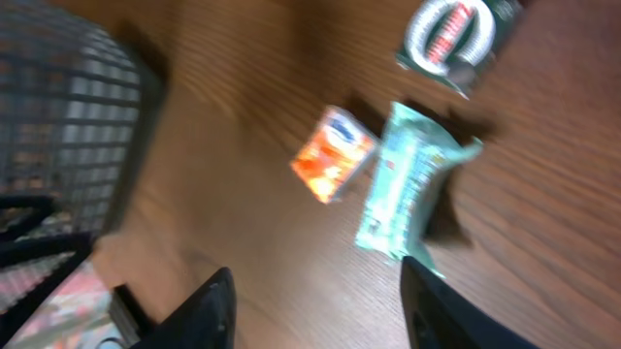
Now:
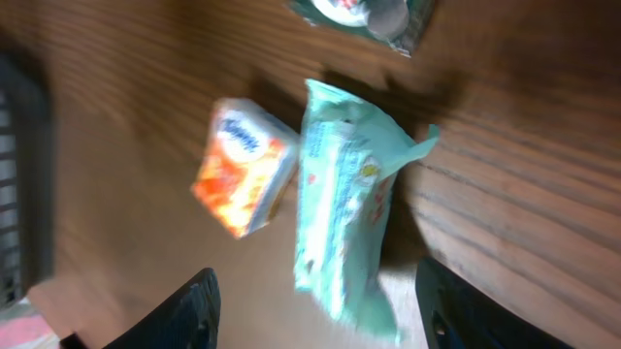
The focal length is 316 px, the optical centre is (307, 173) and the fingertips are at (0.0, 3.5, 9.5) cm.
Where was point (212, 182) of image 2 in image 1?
[308, 161]
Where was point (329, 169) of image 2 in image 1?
[406, 159]
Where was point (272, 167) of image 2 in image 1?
[359, 155]
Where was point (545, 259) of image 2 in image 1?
[538, 238]
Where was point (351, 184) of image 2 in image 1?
[423, 168]
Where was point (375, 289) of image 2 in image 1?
[421, 245]
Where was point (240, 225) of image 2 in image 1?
[324, 194]
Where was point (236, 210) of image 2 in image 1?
[324, 183]
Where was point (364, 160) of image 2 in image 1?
[433, 155]
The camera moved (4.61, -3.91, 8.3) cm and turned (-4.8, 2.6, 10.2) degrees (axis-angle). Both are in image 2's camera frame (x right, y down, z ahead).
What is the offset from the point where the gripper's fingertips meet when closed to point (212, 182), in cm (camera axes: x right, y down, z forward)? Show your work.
Match in image 1: (308, 161)
Lens distortion: small
With the camera's turn undone = (308, 161) rotated by (4.8, -2.6, -10.2) degrees = (289, 136)
Parallax in x = 289 - 212 = 77 px
Pixels from centre = 289 - 307 = -18 px
Depth = (focal length × move right - pixels from centre × move ahead) / parallax = (316 × 4.61 - (-18) × 8.3) / 77 = (1456.76 - (-149.4)) / 77 = 1606.16 / 77 = 20.9 cm
Right of the camera = (x - centre x) × depth / focal length = (212 - 307) × 20.9 / 316 = -6.3 cm
Down from the camera = (y - centre y) × depth / focal length = (182 - 173) × 20.9 / 316 = 0.6 cm
Offset = (right, down, depth) - fingertips = (-6.3, 0.6, 20.9) - (0.0, 3.5, 9.5) = (-6.3, -2.9, 11.4) cm
Would the fingertips close on that exact spot? no
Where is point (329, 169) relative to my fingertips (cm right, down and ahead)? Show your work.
Match in image 1: (406, 159)
Lens distortion: small
With the camera's turn undone = (406, 159) rotated by (4.8, -2.6, -10.2) degrees = (385, 117)
Parallax in x = 385 - 329 = 56 px
Pixels from centre = 385 - 307 = 78 px
Depth = (focal length × move right - pixels from centre × move ahead) / parallax = (316 × 4.61 - 78 × 8.3) / 56 = (1456.76 - 647.4) / 56 = 809.36 / 56 = 14.5 cm
Right of the camera = (x - centre x) × depth / focal length = (329 - 307) × 14.5 / 316 = 1.0 cm
Down from the camera = (y - centre y) × depth / focal length = (169 - 173) × 14.5 / 316 = -0.2 cm
Offset = (right, down, depth) - fingertips = (1.0, -0.2, 14.5) - (0.0, 3.5, 9.5) = (1.0, -3.7, 5.0) cm
Would the fingertips close on that exact spot? no
